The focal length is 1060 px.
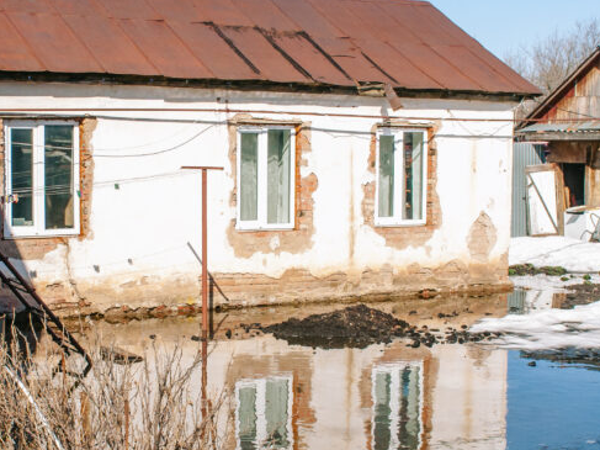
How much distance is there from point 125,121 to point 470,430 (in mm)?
7991

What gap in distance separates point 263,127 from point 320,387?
685 centimetres

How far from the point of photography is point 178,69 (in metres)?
15.6

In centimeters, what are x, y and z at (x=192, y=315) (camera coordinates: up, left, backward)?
(-130, 156, -1519)

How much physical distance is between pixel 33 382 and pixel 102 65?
9174 mm

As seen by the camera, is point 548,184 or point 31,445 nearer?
point 31,445

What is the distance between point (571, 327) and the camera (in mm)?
14667

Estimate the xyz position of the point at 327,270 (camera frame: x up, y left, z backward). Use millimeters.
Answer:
(-737, -410, -17132)

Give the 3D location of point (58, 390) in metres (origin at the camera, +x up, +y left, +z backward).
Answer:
(-1.01, 1.48, -6.33)

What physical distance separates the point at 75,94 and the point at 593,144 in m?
17.0

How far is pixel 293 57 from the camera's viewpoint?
17.4 meters

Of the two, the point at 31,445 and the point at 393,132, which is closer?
the point at 31,445

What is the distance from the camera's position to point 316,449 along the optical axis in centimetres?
818

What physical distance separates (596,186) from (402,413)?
19.5 m

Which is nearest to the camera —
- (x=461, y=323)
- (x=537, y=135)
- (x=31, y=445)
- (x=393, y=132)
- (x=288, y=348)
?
(x=31, y=445)

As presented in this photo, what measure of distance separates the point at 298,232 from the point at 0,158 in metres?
4.99

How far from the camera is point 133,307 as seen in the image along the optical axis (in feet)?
49.4

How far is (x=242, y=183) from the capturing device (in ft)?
53.8

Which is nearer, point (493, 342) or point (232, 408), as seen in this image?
point (232, 408)

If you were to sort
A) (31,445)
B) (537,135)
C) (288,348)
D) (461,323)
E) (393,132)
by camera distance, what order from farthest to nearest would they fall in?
(537,135), (393,132), (461,323), (288,348), (31,445)

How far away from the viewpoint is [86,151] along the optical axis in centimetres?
1473

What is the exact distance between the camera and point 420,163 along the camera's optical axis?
18518mm

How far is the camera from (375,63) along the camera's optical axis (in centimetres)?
1830
